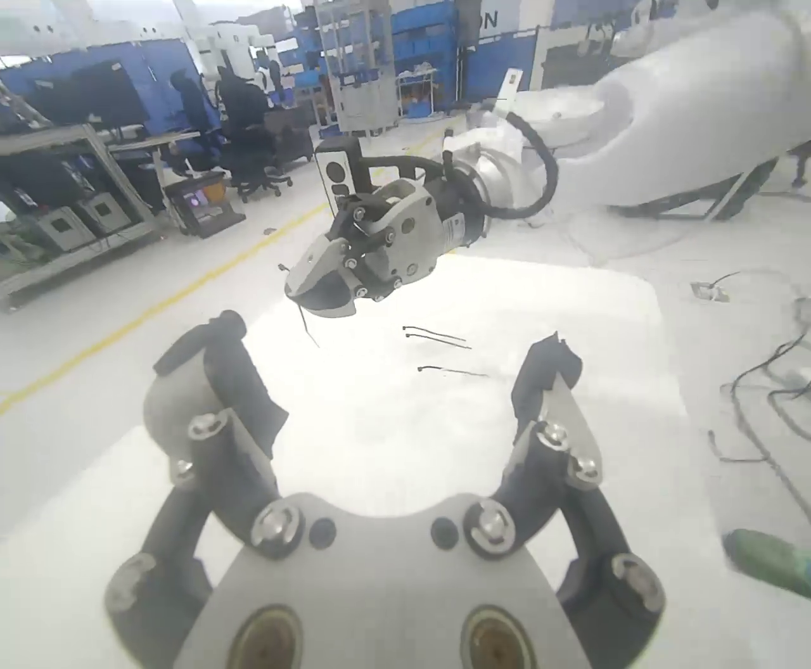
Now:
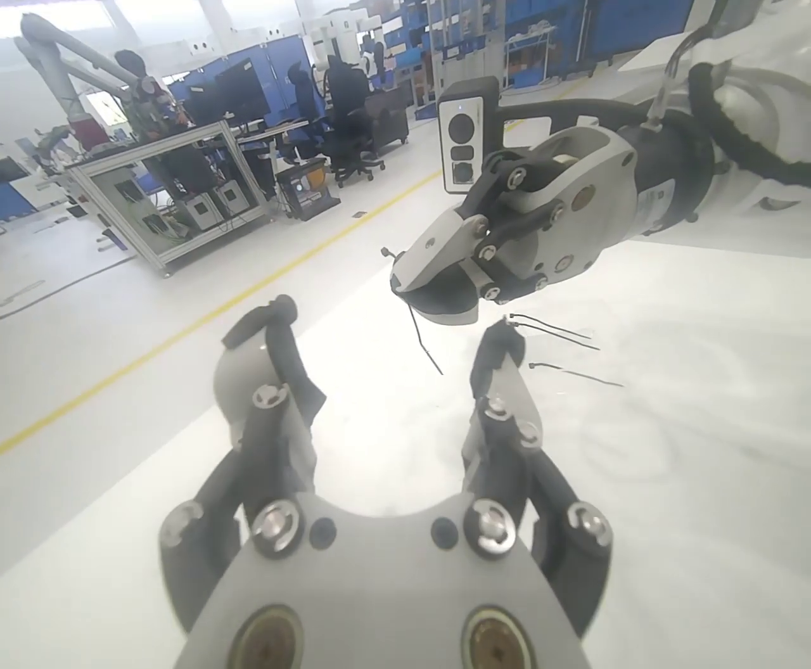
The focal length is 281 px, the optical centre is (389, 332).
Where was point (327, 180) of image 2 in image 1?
[228, 195]
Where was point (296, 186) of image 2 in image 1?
[191, 201]
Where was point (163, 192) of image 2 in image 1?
[1, 205]
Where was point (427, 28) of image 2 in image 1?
[322, 53]
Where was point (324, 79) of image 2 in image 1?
[215, 89]
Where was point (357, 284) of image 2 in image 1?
[272, 303]
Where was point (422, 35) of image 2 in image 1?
[319, 59]
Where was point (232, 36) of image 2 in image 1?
[93, 26]
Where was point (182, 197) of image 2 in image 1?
[31, 211]
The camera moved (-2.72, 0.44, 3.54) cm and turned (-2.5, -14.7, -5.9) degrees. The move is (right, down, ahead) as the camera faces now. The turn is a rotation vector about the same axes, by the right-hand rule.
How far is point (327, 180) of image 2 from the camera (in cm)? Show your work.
In image 1: (228, 195)
Lens distortion: small
Corrected for the turn = (228, 195) rotated by (2.5, 14.7, 5.9) degrees = (324, 183)
Parallax in x = 324 - 327 = -3 px, too small to triangulate
Depth ≈ 305.5 cm
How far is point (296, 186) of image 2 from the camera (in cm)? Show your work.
In image 1: (191, 201)
Lens distortion: small
Corrected for the turn = (191, 201) rotated by (2.5, 14.7, 5.9) degrees = (294, 189)
Parallax in y = 189 - 186 = 3 px, too small to triangulate
Depth ≈ 277.6 cm
